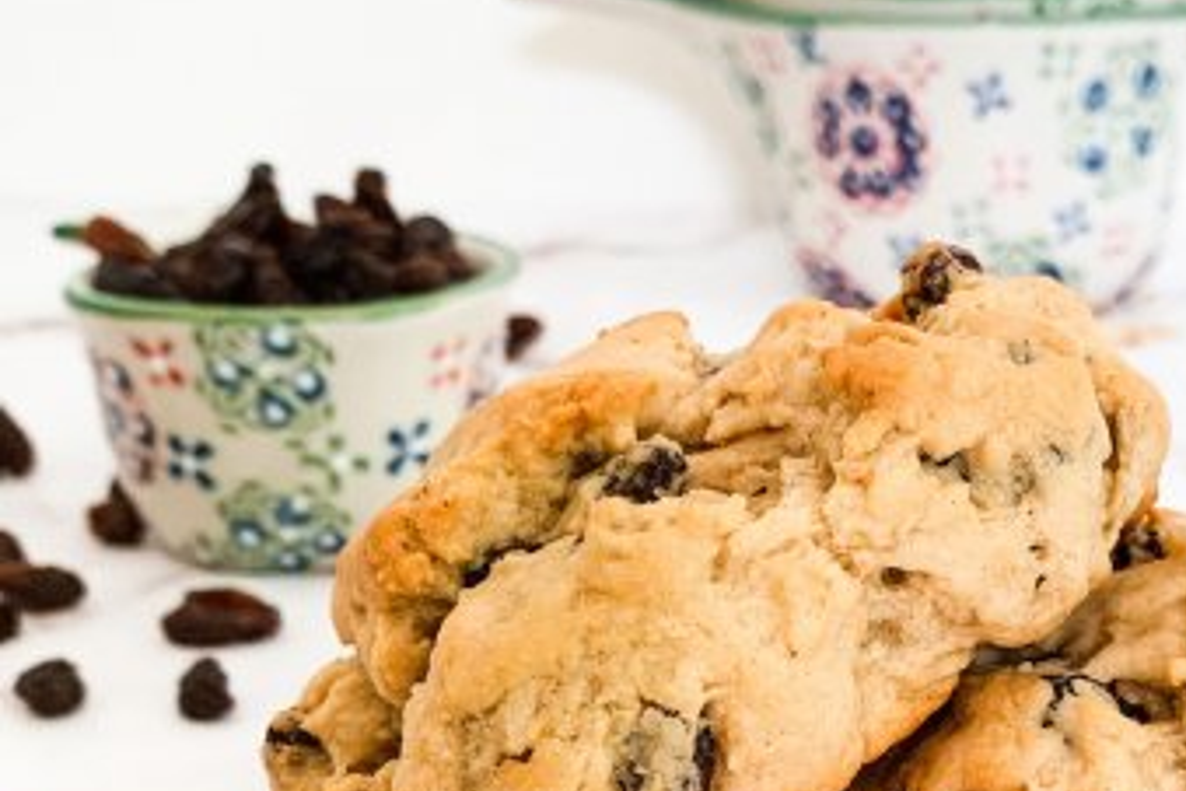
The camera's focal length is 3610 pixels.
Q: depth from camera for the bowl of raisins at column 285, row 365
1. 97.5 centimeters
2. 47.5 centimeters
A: 2
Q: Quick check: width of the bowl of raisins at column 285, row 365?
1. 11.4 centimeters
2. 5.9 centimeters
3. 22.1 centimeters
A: 2
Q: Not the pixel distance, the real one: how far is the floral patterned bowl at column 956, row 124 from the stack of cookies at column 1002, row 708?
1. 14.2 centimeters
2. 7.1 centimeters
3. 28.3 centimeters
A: 3
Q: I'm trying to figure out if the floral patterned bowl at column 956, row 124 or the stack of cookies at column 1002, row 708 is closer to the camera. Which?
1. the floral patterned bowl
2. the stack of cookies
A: 2
